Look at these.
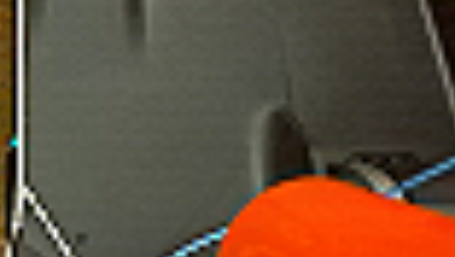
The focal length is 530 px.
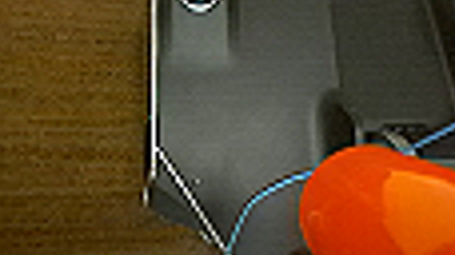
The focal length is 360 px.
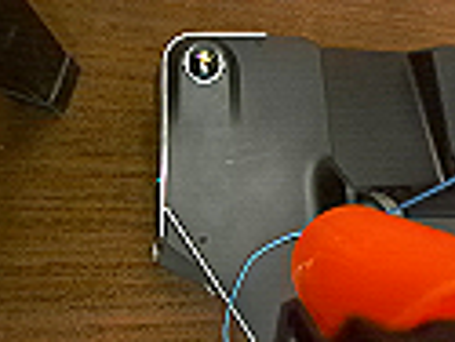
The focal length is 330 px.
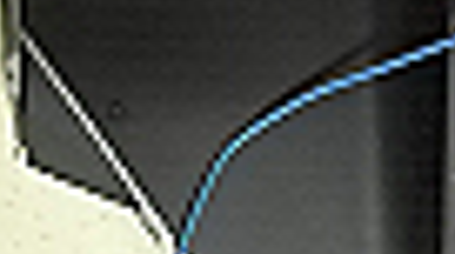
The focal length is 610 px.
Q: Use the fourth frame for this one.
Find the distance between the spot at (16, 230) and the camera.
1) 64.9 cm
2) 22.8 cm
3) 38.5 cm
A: 1) 64.9 cm
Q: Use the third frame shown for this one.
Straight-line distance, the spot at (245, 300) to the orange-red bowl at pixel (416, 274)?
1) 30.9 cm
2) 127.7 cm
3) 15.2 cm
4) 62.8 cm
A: 1) 30.9 cm
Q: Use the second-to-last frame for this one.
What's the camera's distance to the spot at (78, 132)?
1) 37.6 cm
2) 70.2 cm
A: 2) 70.2 cm
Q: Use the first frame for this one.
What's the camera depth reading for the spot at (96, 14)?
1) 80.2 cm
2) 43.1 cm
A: 2) 43.1 cm
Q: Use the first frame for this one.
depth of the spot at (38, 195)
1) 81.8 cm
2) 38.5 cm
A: 2) 38.5 cm
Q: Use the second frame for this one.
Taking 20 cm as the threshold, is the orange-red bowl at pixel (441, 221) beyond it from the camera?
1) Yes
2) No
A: 2) No
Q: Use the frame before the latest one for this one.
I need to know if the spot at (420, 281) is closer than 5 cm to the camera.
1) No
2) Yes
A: 1) No
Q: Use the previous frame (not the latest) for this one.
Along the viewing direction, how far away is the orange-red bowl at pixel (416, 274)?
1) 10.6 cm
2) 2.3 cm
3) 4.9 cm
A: 1) 10.6 cm
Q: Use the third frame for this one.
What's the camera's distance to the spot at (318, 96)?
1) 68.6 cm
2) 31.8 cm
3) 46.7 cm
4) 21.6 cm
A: 3) 46.7 cm
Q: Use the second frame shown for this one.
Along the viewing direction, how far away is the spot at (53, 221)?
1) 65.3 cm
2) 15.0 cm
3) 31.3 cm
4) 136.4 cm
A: 1) 65.3 cm
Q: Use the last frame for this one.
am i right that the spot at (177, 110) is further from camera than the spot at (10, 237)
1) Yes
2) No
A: 2) No
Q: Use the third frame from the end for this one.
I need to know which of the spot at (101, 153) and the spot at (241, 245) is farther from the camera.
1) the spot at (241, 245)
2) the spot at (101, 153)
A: 2) the spot at (101, 153)
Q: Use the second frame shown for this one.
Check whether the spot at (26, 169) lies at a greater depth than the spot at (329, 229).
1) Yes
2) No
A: 1) Yes
